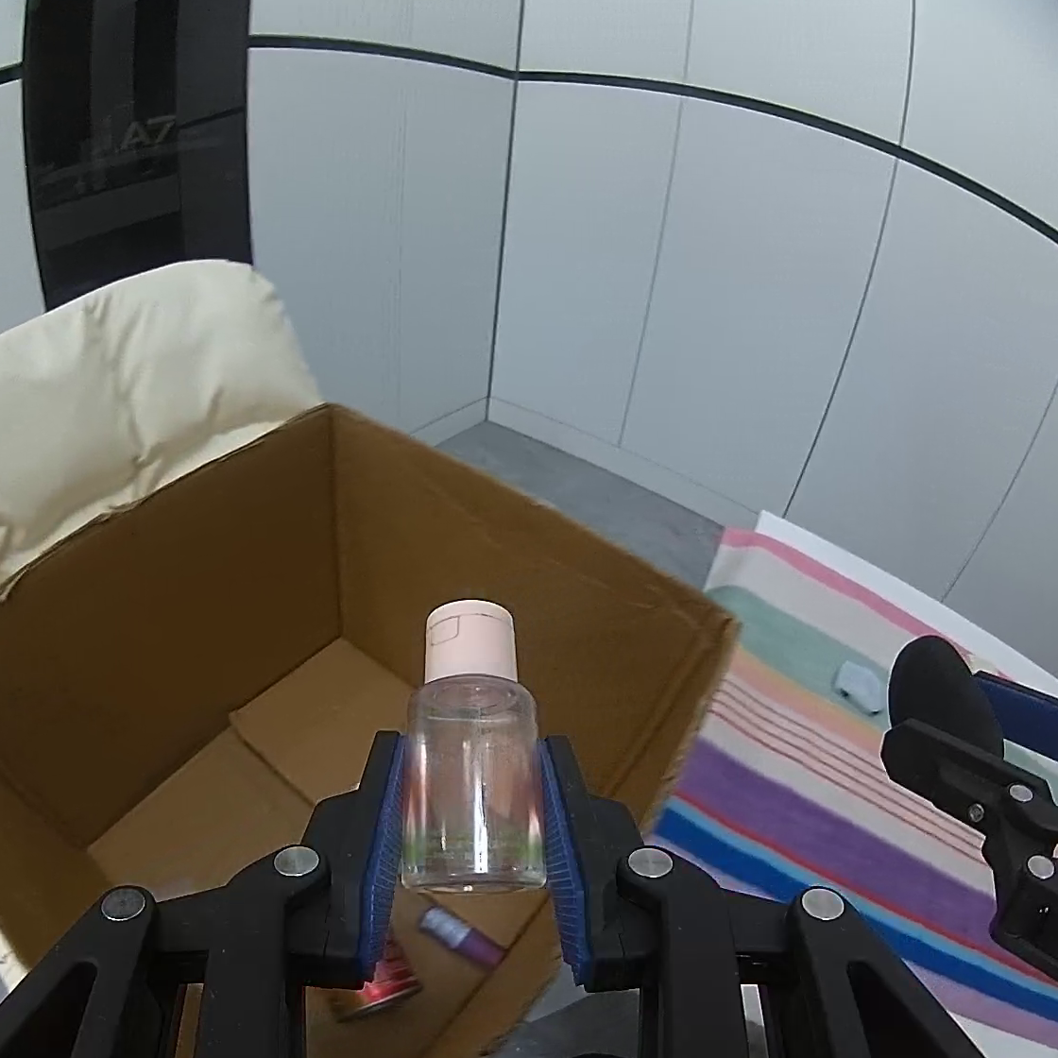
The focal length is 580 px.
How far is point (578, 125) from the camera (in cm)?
97.1
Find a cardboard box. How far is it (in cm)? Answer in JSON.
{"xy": [147, 710], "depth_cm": 32.7}
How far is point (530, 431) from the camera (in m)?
1.598
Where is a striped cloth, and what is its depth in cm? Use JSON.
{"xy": [782, 800], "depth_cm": 35.8}
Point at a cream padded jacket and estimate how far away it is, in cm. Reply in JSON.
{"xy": [110, 395], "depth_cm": 38.9}
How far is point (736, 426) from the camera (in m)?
1.199
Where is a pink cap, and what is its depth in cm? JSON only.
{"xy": [468, 638], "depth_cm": 12.4}
